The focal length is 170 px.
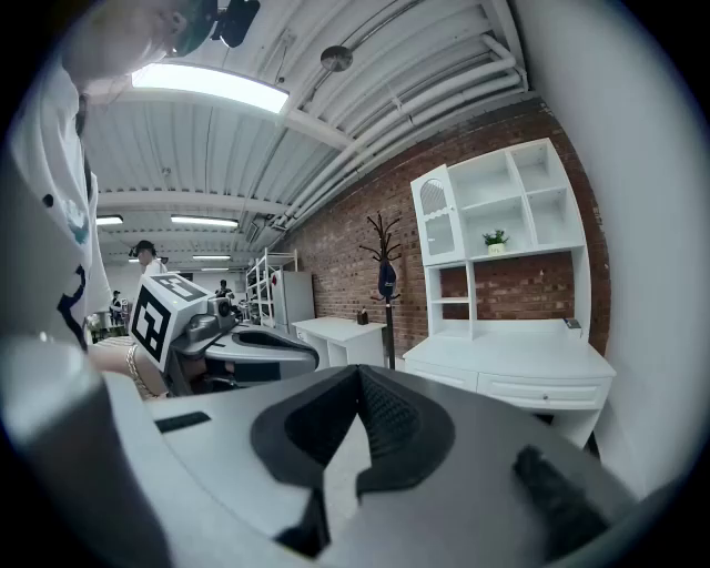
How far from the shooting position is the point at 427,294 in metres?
1.12

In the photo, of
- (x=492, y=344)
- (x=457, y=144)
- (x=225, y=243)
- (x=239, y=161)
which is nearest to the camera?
(x=492, y=344)

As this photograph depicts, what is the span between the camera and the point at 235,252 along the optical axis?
15.225 feet

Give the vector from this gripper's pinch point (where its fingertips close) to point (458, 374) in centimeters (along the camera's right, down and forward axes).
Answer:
(47.9, 37.8, 55.0)

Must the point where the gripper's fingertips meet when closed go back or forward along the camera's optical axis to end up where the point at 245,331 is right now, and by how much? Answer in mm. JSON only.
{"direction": "forward", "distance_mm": 56}

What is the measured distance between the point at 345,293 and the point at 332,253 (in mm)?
656

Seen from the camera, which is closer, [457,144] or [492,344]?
[492,344]

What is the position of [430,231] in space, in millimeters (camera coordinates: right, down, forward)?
(503, -352, 1071)

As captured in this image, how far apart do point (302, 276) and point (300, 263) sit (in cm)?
67.4

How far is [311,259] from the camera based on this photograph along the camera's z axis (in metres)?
2.96

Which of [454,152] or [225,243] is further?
[225,243]

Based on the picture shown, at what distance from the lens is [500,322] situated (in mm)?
940

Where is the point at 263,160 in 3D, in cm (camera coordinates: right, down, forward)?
(-126.7, -164.4, 177.9)

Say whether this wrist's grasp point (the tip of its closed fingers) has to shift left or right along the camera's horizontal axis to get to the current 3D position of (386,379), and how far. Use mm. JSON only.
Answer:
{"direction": "right", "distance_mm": 23}

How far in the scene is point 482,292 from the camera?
42.89 inches

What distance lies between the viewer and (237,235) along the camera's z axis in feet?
13.30

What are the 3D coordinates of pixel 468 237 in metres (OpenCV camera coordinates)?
(0.787, -0.317, 1.043)

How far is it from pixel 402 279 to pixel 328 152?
1914mm

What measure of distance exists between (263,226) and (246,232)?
1150 millimetres

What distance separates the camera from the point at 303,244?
125.14 inches

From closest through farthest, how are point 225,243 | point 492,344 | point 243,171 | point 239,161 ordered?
1. point 492,344
2. point 239,161
3. point 243,171
4. point 225,243

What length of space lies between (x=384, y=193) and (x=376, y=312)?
134.4 centimetres

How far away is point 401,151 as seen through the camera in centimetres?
151.7

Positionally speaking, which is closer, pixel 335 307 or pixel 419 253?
pixel 419 253

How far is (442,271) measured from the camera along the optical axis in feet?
4.31

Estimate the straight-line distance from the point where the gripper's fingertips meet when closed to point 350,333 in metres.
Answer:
1.52

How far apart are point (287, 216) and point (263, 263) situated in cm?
120.6
